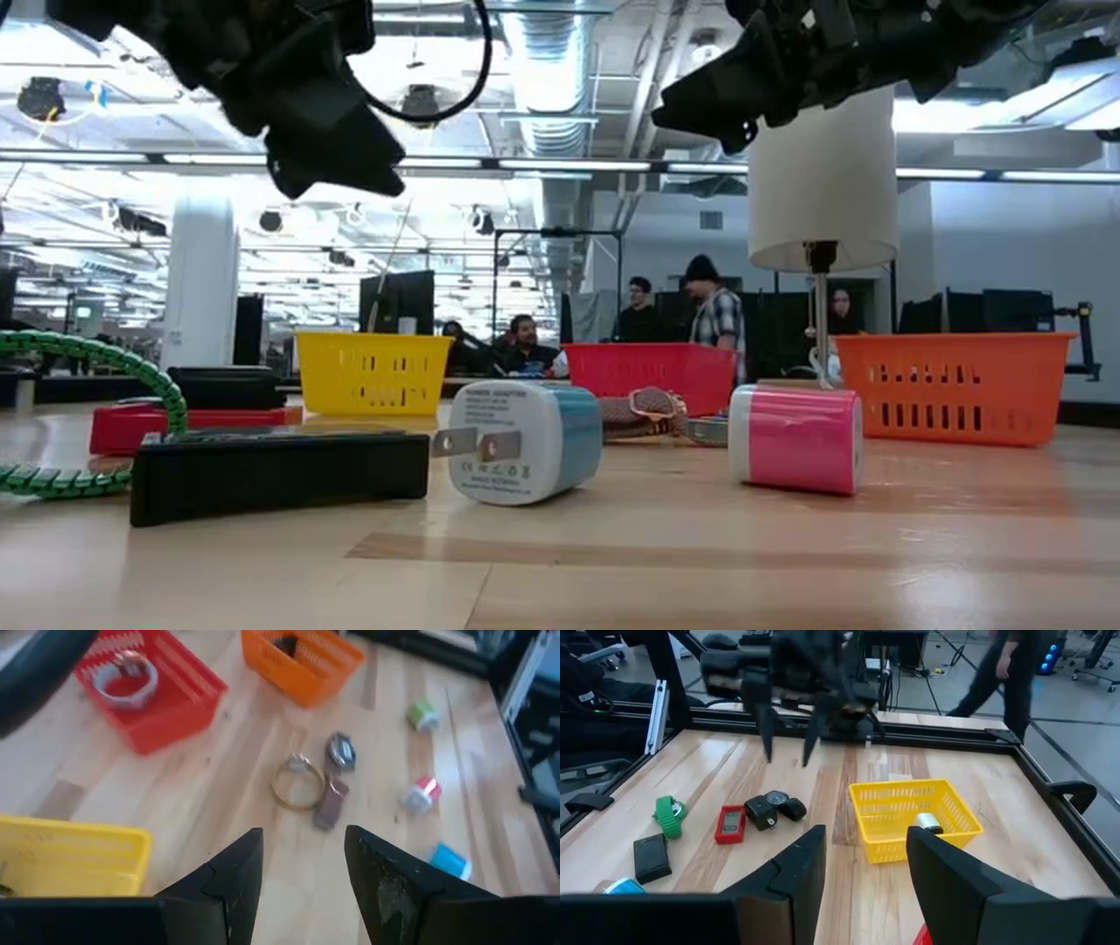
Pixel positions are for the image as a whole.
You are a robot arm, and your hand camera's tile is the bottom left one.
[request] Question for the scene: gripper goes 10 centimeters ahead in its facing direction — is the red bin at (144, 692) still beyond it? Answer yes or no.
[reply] Yes
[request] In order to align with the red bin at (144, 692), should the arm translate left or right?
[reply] Left
